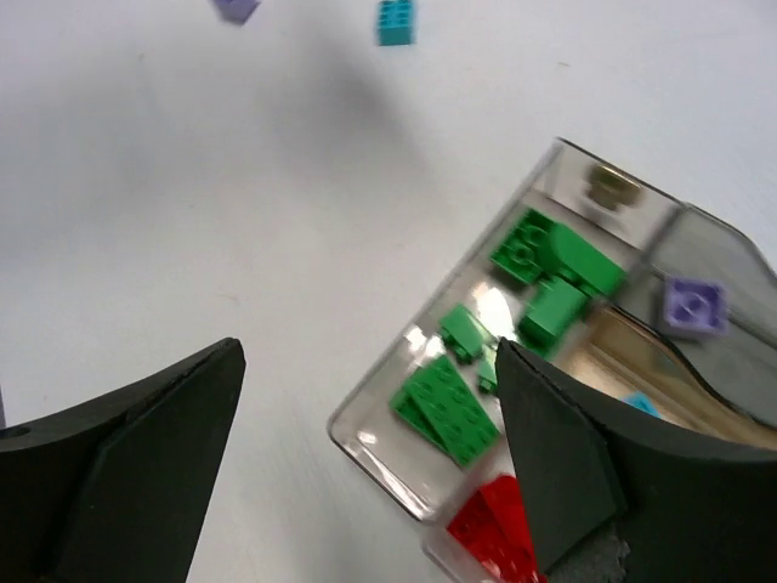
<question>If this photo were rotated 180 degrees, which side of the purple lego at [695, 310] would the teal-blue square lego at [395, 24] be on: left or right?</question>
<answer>right</answer>
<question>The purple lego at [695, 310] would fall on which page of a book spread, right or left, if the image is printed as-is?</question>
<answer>right</answer>
